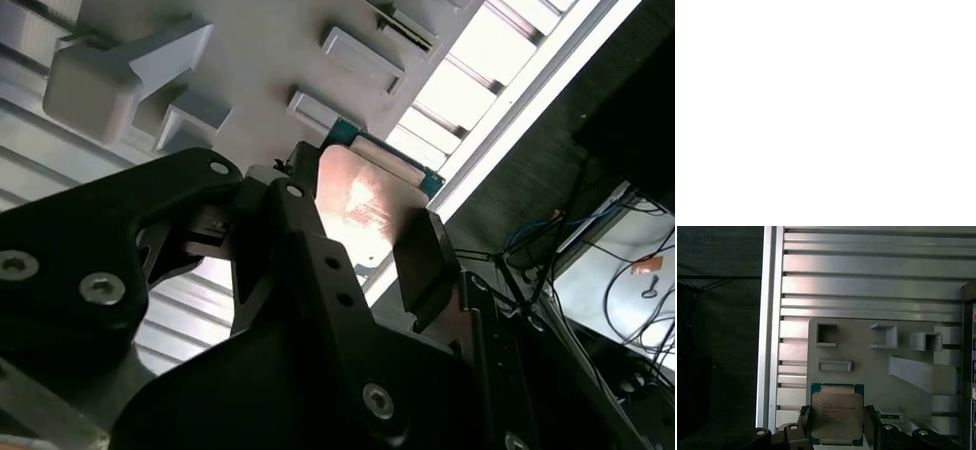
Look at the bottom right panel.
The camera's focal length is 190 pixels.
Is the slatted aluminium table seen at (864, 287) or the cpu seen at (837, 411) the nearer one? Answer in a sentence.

The cpu is closest.

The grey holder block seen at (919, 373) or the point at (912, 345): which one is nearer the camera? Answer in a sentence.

The grey holder block seen at (919, 373) is the nearer one.

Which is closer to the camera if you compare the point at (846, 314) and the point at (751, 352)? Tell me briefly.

The point at (846, 314).

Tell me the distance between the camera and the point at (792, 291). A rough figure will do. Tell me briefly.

Close to 33 cm.

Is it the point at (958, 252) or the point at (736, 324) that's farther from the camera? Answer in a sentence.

It's the point at (736, 324).

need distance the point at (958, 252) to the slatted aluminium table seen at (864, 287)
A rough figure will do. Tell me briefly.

About 18 cm.

